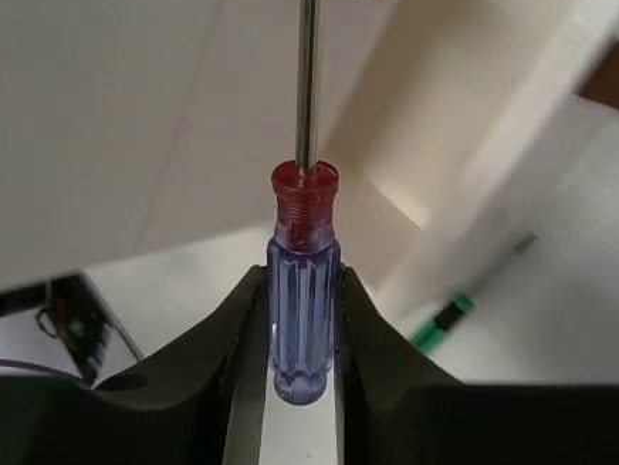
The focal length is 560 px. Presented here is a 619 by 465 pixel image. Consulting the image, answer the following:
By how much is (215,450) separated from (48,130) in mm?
121

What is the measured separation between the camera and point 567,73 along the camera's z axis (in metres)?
0.161

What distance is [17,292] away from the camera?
1.929ft

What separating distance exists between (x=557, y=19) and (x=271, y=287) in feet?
0.586

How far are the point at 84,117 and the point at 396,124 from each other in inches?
6.91

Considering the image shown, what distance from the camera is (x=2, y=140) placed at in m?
0.147

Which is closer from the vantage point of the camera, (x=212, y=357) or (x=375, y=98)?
(x=212, y=357)

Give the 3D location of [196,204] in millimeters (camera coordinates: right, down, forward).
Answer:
(-44, -11, 218)

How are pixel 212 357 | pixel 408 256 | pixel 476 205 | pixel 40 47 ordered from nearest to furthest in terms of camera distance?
pixel 212 357, pixel 40 47, pixel 476 205, pixel 408 256

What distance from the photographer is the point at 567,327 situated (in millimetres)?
252

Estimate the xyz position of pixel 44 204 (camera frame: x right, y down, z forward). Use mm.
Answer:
(-82, -9, 174)

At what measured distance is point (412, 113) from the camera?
0.283 meters

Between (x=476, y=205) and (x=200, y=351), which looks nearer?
(x=200, y=351)

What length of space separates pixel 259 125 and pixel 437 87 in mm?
110

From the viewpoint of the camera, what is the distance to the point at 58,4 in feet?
0.418

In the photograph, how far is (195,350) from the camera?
89 millimetres

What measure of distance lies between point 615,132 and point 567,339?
0.313 feet

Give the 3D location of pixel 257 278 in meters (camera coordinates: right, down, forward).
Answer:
(-0.012, 0.011, 0.132)

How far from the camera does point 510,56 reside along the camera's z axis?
242mm

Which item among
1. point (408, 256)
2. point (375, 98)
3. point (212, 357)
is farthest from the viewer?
point (375, 98)

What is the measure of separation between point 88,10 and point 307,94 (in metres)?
0.059

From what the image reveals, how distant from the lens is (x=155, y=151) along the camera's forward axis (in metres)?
0.183

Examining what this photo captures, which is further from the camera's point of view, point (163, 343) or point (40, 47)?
point (163, 343)
